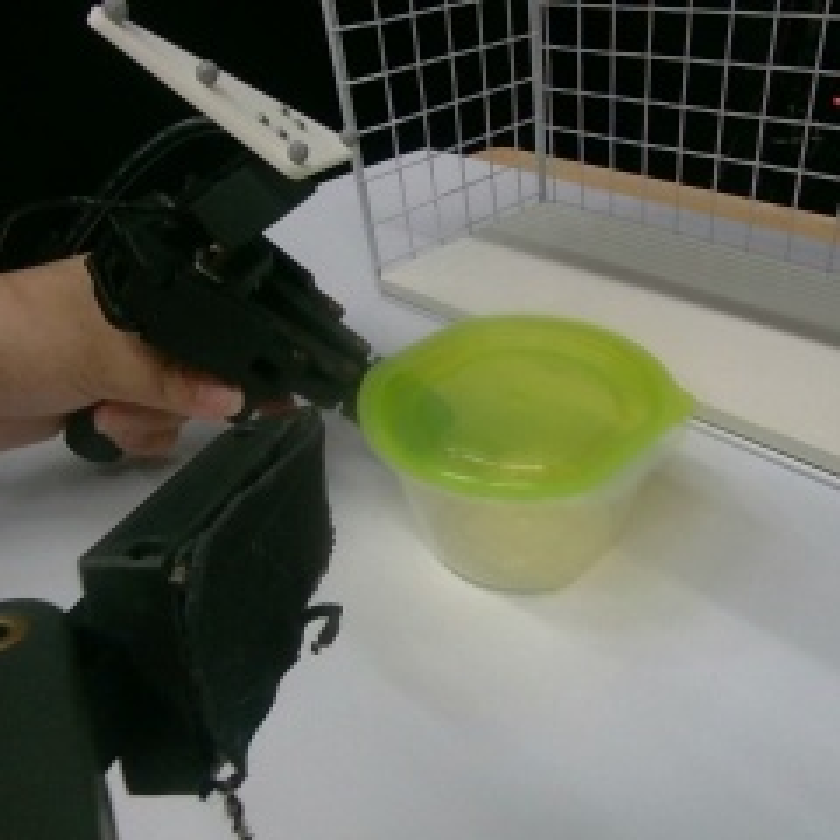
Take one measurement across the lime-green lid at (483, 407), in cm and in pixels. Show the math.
True size ≈ 11.2 cm
Endpoints: (358, 407), (691, 407)
Size in pixels = 691 - 358 = 333 px
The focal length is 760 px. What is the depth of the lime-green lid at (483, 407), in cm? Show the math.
Distance = focal length × true size / size in pixels = 760 × 11.2 / 333 = 25.6 cm
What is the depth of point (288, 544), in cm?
8.3
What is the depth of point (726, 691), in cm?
23.5
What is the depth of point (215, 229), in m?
0.253
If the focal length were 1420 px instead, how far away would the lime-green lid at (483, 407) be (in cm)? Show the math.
Distance = focal length × true size / size in pixels = 1420 × 11.2 / 333 = 47.8 cm
